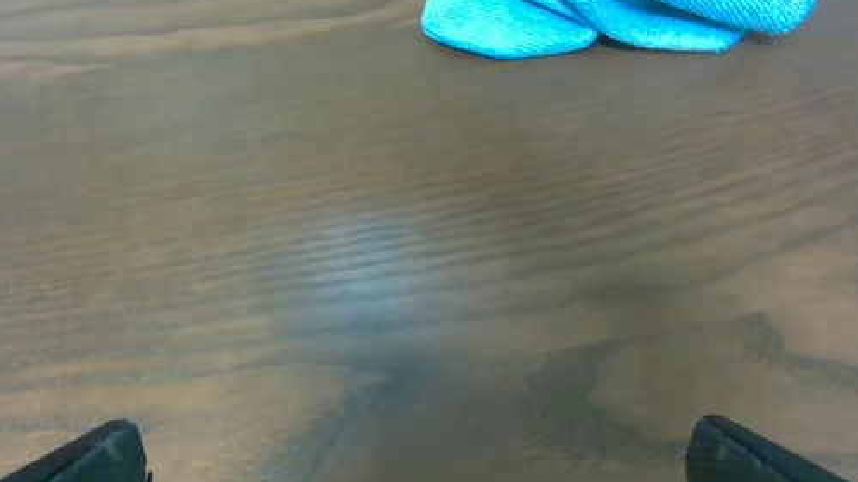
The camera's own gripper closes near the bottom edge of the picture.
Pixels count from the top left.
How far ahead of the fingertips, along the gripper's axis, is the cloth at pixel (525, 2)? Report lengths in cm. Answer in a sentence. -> Projected onto the approach axis, the distance from the fingertips to the cloth at pixel (525, 2) comes to 20.7 cm.
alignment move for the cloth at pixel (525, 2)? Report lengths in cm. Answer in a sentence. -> The lateral and vertical move bringing the gripper in line with the cloth at pixel (525, 2) is 5.2 cm right and 7.1 cm up.
